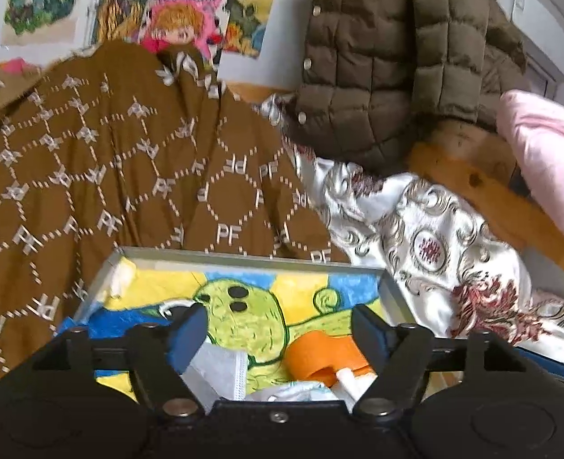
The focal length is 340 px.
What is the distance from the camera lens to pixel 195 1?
80.2cm

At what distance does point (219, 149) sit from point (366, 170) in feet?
1.156

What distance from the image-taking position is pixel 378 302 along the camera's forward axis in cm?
41.7

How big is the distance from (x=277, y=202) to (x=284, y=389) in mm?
305

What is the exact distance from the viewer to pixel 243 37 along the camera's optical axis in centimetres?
91.1

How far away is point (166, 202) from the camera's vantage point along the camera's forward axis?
0.456 metres

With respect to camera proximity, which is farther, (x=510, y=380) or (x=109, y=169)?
(x=109, y=169)

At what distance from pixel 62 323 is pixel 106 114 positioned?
0.338 m

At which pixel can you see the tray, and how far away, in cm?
(250, 331), 35.7 cm

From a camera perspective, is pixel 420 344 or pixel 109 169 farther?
pixel 109 169

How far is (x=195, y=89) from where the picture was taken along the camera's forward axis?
0.551m

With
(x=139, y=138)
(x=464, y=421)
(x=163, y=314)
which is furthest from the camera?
(x=139, y=138)

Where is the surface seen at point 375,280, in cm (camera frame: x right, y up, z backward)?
(12.6, -6.8, -43.9)

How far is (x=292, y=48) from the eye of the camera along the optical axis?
97.6 cm

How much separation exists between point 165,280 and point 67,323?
0.146m

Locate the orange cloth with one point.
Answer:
(323, 357)

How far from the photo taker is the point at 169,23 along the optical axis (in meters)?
0.813

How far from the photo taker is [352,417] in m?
0.057

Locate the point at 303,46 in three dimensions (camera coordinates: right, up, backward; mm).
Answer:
(70, 597, -983)
